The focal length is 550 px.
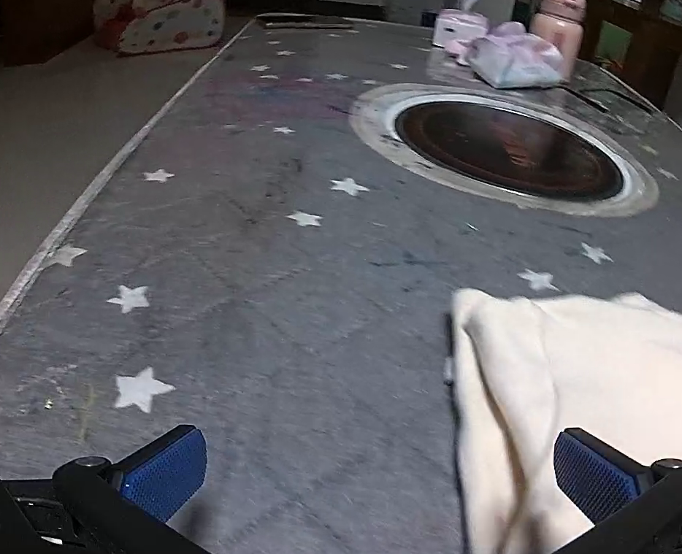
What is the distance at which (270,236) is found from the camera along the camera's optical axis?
33.0 cm

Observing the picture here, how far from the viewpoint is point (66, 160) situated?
72.30 inches

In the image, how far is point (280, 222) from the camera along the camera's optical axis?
34.4cm

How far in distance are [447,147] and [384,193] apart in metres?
0.134

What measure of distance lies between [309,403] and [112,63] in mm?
3294

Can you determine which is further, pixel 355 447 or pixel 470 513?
pixel 355 447

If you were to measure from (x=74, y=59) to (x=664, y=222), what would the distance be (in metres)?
3.557

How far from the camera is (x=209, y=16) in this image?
3.024 metres

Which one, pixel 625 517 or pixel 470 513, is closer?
pixel 625 517

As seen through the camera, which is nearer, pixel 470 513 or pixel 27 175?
pixel 470 513

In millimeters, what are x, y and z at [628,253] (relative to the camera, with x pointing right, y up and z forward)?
(211, 19, 362)

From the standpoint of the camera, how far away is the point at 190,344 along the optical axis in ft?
0.818

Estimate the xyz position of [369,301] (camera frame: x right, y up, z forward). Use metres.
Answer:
(0.015, -0.013, 0.288)

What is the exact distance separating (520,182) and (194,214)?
27.2 centimetres

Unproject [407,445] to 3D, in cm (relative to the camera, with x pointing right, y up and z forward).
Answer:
(2.7, -6.9, 21.4)

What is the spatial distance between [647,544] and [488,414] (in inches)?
5.85

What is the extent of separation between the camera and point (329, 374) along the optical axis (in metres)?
0.243

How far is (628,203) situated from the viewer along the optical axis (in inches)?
17.31

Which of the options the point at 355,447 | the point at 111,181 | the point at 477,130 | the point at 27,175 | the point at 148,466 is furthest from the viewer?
the point at 27,175

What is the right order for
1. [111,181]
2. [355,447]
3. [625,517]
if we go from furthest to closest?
[111,181], [355,447], [625,517]

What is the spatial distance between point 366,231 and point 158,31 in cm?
321.0

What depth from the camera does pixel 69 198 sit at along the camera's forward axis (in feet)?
5.299

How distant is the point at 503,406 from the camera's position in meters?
0.209
